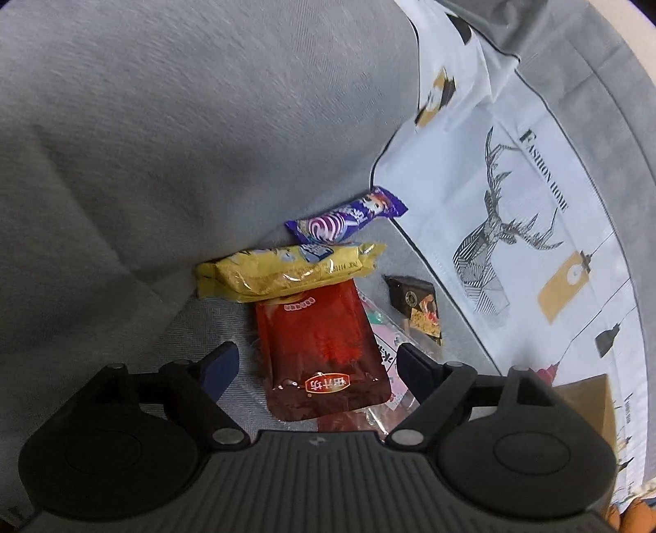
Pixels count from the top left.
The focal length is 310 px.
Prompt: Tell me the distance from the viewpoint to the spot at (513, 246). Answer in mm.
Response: 346

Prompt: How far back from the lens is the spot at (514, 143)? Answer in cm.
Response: 32.1

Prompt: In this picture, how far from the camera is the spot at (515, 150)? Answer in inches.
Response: 12.7

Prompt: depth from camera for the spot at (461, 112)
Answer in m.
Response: 0.320

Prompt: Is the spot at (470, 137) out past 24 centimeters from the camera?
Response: Yes.

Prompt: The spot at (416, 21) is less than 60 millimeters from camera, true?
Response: No.

